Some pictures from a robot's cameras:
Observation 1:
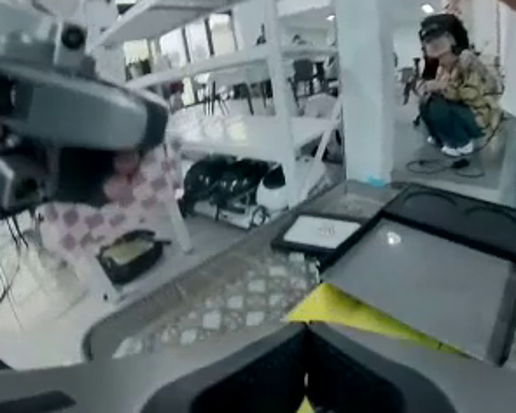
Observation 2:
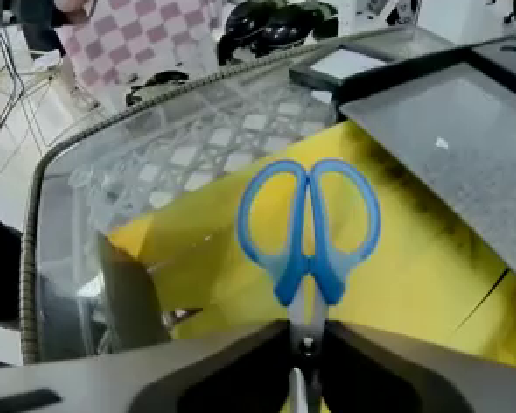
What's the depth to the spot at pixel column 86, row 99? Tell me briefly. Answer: Looks like 1.623 metres.
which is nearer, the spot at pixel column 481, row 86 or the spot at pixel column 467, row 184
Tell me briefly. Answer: Closer: the spot at pixel column 467, row 184
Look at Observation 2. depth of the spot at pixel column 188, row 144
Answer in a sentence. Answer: I'd estimate 0.272 metres.
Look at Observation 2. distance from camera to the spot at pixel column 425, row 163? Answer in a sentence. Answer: It's 0.119 metres away.
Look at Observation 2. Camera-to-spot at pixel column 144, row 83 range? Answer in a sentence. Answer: The depth is 1.552 metres.
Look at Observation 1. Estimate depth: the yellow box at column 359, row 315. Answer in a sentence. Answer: The yellow box at column 359, row 315 sits about 0.281 metres away.
